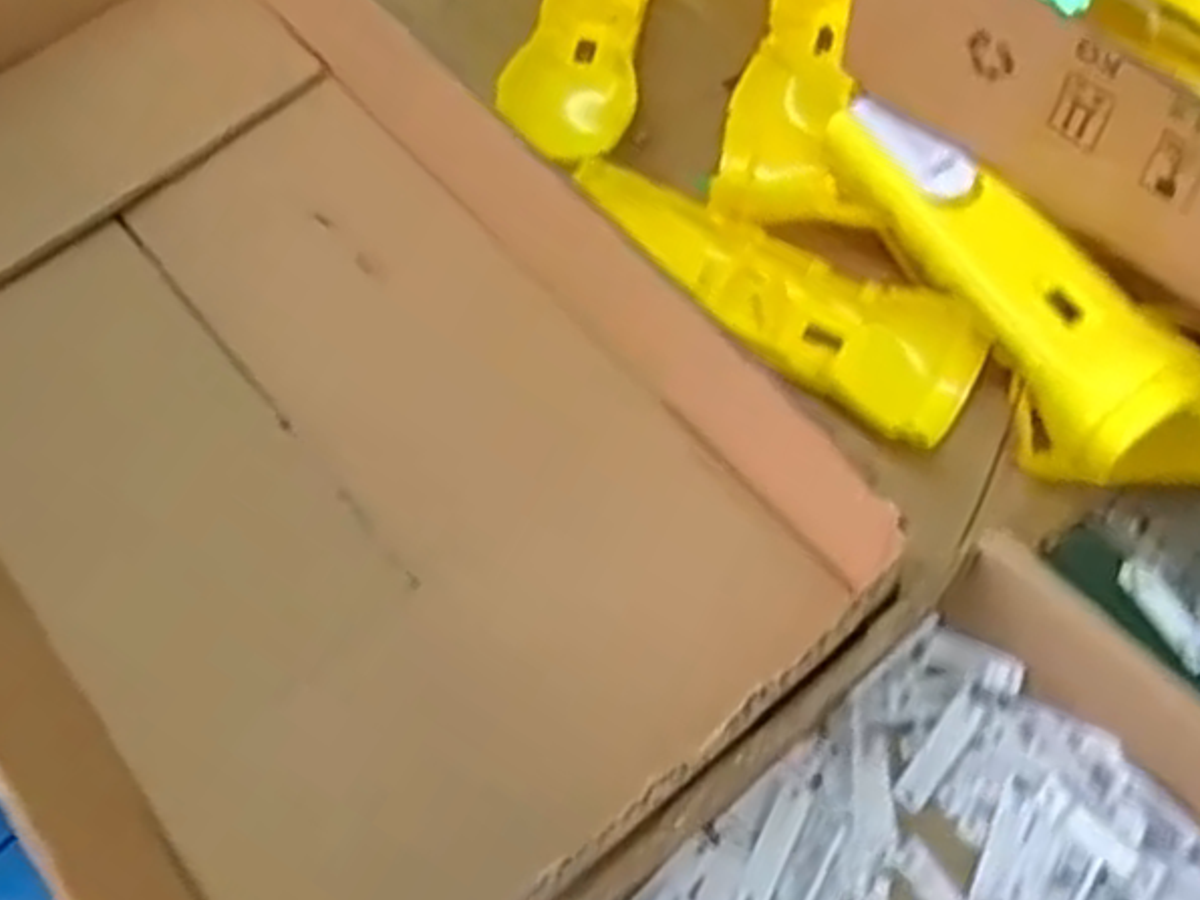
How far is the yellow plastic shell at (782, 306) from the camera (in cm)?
48.3
